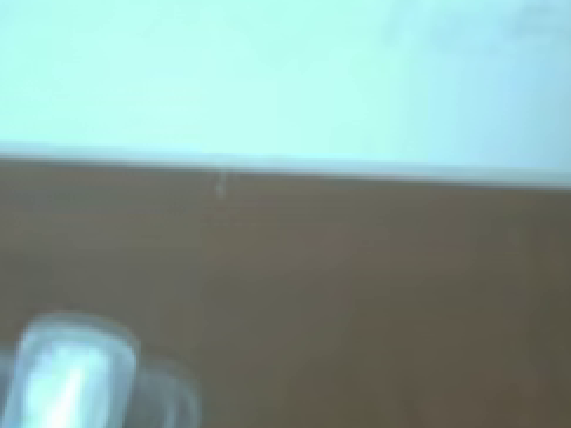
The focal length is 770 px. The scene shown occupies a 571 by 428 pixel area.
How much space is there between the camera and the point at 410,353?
425 mm

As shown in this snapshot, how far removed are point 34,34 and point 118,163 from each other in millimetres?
122

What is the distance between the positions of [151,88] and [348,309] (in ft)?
0.899

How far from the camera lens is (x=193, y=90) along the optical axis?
2.059 feet

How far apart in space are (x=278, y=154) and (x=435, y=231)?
162 mm

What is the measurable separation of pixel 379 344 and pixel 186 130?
0.947ft

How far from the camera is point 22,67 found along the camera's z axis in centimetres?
63.6

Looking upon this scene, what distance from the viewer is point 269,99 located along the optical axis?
62.4cm

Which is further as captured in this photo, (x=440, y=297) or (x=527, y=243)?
(x=527, y=243)

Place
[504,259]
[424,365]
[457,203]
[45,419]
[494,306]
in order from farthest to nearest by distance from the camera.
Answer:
[457,203]
[504,259]
[494,306]
[424,365]
[45,419]

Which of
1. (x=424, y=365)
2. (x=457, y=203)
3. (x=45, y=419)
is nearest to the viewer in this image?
(x=45, y=419)

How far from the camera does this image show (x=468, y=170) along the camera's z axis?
631mm

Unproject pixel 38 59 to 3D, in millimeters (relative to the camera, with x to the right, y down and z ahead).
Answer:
(-198, -125, 631)

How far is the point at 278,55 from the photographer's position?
0.607 m

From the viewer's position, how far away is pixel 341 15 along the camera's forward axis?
23.10 inches

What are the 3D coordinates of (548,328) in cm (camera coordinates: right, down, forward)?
(15.8, 6.8, 44.5)

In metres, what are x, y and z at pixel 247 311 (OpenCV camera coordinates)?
(-0.021, 0.058, 0.464)

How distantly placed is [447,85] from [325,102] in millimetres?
99

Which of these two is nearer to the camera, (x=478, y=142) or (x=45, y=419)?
(x=45, y=419)

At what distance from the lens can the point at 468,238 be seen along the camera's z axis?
21.22 inches

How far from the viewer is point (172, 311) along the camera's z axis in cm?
46.5

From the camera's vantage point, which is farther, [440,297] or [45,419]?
[440,297]

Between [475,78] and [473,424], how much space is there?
311 millimetres
